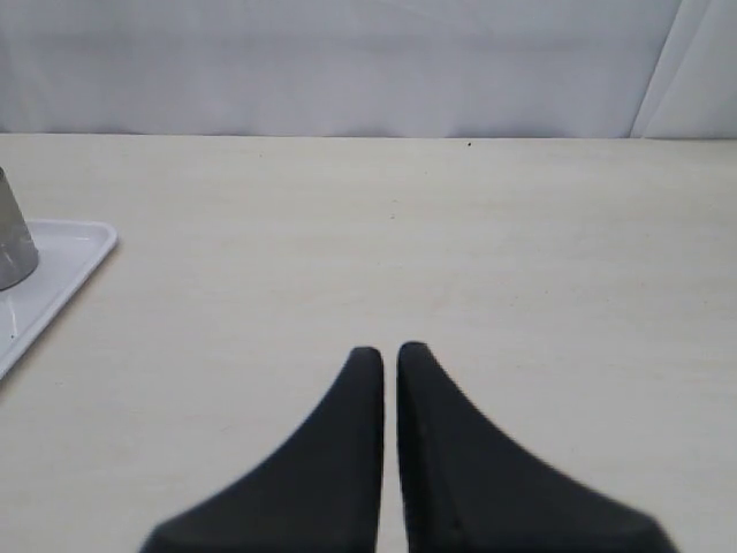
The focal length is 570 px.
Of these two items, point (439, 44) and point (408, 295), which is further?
point (439, 44)

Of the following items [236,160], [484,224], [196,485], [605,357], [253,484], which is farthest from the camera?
[236,160]

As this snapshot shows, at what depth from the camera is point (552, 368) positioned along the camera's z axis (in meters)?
0.38

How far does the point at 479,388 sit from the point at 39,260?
0.37 m

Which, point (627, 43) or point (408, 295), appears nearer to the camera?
point (408, 295)

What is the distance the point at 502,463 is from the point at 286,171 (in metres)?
0.57

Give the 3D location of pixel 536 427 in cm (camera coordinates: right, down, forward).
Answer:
(10.0, 10.3, 33.9)

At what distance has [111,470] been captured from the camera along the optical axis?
1.019 ft

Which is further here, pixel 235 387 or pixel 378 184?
pixel 378 184

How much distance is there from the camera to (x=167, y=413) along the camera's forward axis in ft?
1.13

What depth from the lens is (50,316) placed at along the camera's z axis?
1.345ft

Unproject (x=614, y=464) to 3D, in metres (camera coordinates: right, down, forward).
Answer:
(0.137, 0.117, 0.319)

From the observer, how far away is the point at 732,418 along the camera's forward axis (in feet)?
1.14

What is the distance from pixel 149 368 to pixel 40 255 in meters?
0.18

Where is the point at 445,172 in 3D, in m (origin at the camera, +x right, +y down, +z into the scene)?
(0.086, -0.090, 0.626)

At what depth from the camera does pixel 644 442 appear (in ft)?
1.09

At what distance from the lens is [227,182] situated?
597 millimetres

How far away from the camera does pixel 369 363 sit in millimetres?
113

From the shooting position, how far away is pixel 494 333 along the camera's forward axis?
408 mm

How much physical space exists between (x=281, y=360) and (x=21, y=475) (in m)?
0.16

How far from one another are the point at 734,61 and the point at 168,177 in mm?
639

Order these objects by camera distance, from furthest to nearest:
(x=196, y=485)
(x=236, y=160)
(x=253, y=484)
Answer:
(x=236, y=160) → (x=196, y=485) → (x=253, y=484)

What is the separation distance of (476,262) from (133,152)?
0.42 metres
